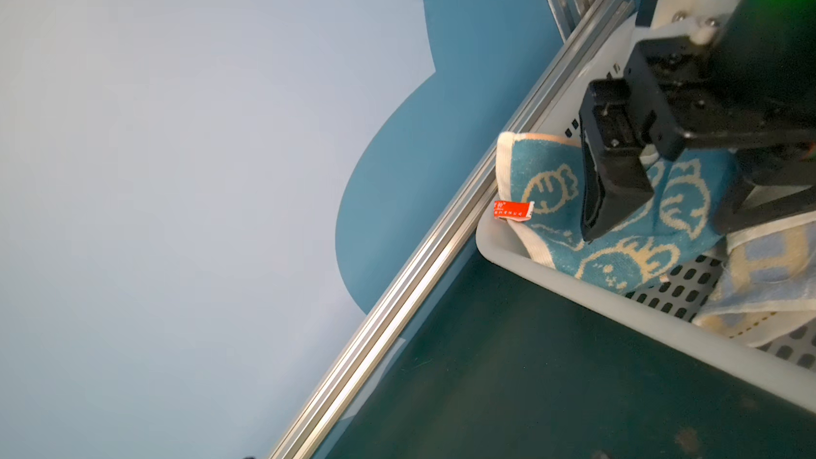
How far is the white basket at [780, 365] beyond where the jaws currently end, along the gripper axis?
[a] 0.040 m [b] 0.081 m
[a] 0.040 m
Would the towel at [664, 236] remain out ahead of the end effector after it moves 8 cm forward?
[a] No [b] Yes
[b] Yes
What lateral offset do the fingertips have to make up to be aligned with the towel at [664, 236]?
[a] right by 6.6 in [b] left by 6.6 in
[a] right by 6.6 in
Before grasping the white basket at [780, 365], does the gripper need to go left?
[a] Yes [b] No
[b] No
